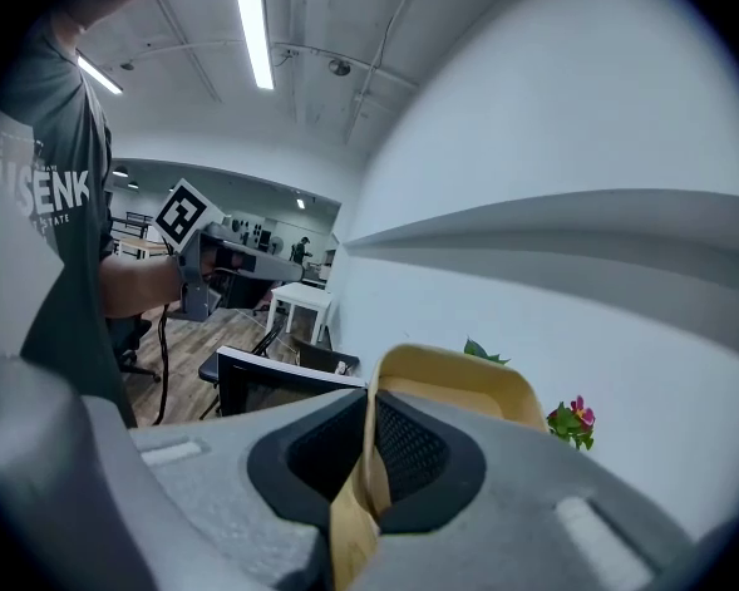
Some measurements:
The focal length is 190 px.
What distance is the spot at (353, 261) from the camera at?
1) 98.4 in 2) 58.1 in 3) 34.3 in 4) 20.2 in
1) 98.4 in

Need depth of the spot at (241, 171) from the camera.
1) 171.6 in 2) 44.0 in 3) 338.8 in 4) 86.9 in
4) 86.9 in

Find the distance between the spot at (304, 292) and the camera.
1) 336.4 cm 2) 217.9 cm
2) 217.9 cm

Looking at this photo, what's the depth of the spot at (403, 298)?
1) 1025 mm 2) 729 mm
1) 1025 mm

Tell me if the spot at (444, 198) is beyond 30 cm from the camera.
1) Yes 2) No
1) Yes

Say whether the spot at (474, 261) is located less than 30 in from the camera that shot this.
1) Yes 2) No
1) Yes

